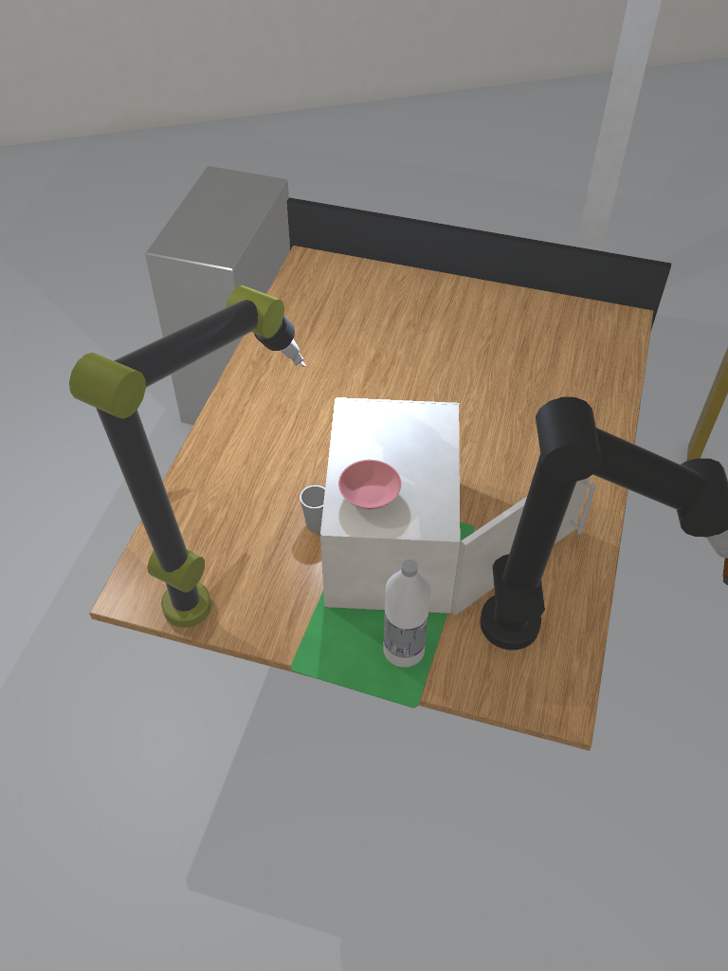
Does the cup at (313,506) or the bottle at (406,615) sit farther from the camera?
the cup
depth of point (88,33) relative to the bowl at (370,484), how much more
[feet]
7.2 feet
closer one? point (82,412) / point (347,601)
point (347,601)
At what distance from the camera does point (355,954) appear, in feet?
7.2 feet
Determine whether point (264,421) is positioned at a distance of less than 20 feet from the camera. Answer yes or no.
yes
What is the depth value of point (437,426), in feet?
6.7 feet
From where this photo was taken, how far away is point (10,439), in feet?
10.6 feet
